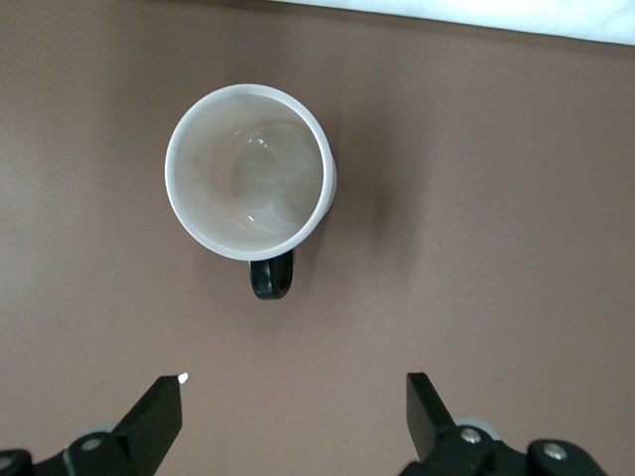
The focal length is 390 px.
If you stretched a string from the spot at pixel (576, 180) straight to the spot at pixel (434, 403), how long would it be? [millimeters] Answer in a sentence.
I get 225 mm.
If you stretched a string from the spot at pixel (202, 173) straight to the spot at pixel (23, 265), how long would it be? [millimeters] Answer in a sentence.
I get 195 mm.
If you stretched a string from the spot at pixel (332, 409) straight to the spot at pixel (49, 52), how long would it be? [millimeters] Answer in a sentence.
I get 362 mm.
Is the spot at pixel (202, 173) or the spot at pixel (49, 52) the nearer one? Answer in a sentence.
That's the spot at pixel (202, 173).
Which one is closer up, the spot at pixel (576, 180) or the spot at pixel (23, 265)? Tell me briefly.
the spot at pixel (576, 180)
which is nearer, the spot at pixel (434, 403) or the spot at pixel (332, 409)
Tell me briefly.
The spot at pixel (434, 403), I think.
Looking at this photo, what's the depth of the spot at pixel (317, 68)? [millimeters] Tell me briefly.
Roughly 281 mm from the viewpoint.
